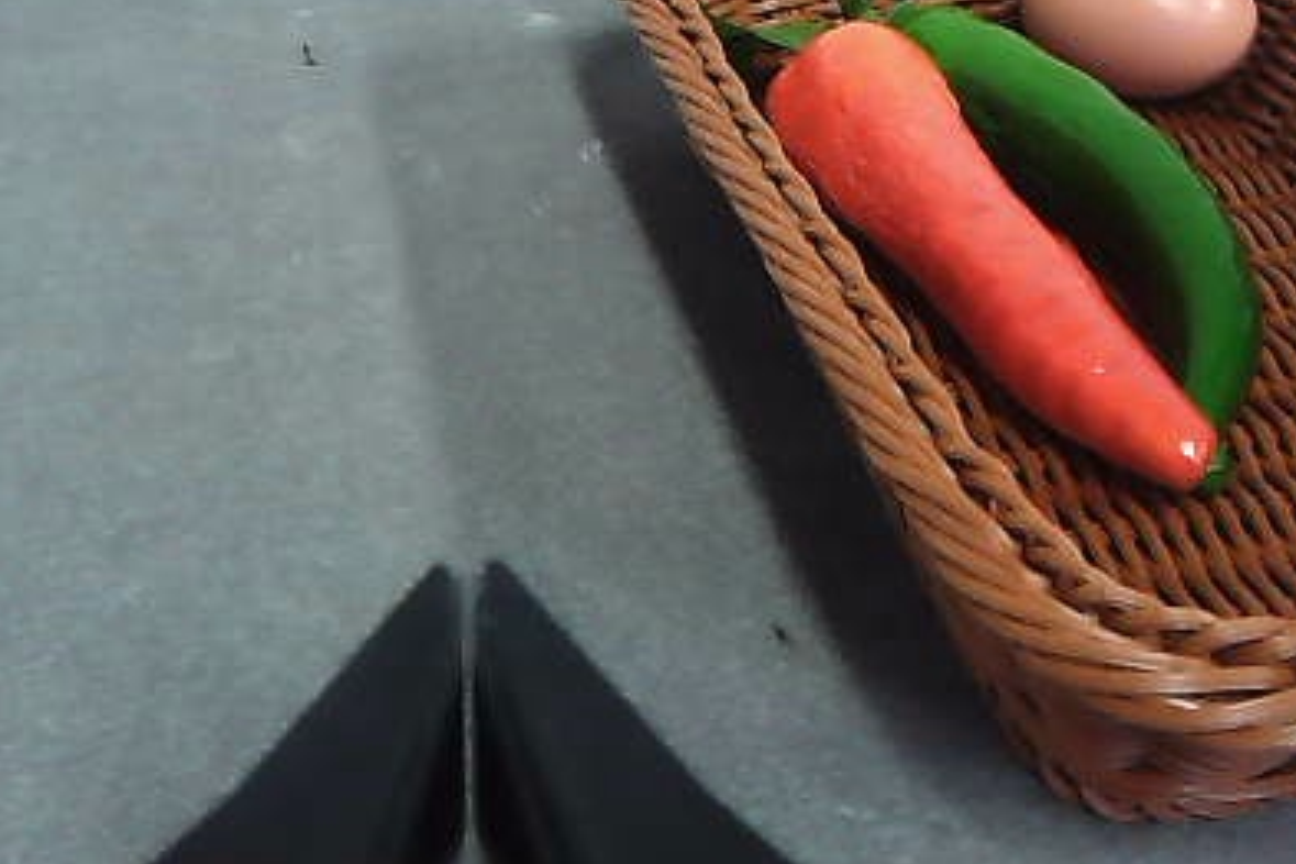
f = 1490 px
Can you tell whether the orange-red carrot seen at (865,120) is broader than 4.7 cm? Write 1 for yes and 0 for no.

0

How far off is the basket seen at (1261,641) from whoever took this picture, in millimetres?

187 mm

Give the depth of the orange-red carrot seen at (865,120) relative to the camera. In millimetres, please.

337 mm

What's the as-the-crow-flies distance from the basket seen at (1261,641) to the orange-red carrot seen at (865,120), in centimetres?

16.9 cm

